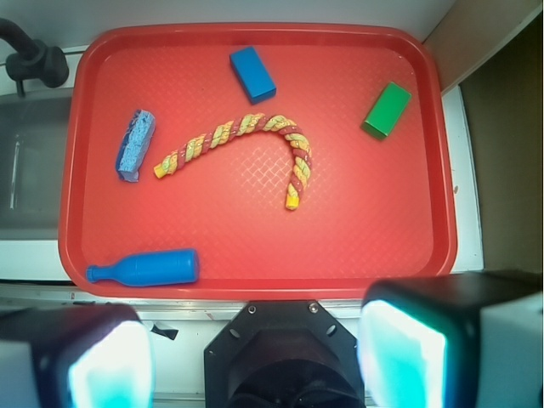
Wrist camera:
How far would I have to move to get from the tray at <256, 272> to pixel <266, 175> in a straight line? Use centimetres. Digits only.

9.9

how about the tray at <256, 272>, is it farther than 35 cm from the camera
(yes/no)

No.

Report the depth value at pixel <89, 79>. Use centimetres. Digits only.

29.7

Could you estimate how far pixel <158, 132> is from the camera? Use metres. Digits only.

0.296

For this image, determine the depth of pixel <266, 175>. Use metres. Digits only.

0.291

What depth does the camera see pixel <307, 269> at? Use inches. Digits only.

11.1

